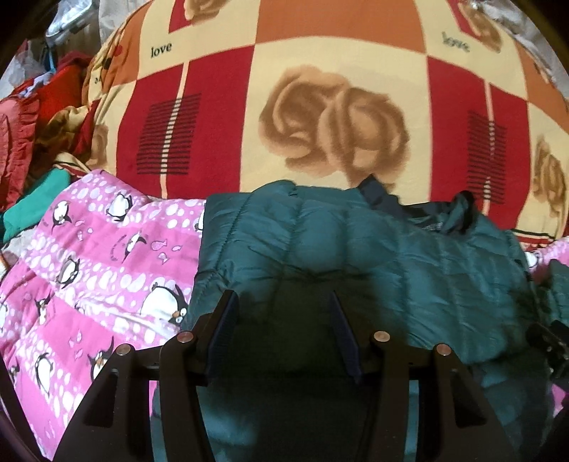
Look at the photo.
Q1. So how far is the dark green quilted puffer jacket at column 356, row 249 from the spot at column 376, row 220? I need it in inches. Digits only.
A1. 1.9

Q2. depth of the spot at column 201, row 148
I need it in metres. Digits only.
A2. 0.286

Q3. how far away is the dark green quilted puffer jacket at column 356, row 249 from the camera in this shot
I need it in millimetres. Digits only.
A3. 171

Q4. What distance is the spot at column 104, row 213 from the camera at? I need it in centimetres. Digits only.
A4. 25.8

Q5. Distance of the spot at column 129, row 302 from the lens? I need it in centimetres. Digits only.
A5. 16.5

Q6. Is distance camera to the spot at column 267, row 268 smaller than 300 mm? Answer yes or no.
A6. yes

